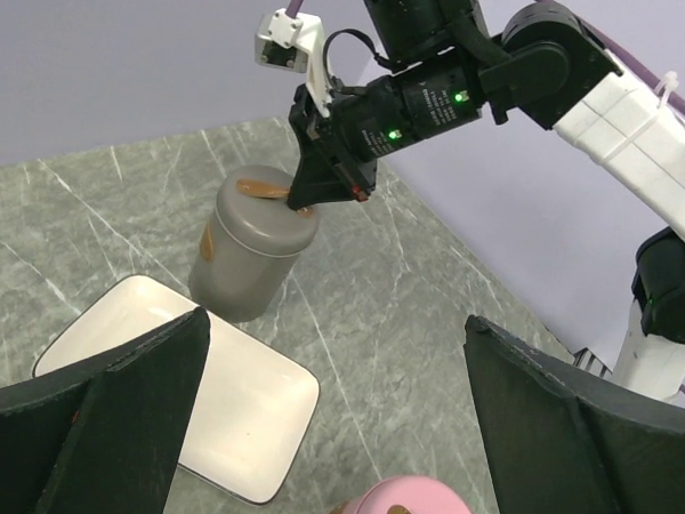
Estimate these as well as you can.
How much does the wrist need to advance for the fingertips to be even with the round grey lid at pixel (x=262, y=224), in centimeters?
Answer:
about 22.8 centimeters
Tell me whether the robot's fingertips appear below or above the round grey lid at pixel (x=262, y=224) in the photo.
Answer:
below
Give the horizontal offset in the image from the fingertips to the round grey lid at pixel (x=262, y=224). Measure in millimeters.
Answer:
86 millimeters to the left
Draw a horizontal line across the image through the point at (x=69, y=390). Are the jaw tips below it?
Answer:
no
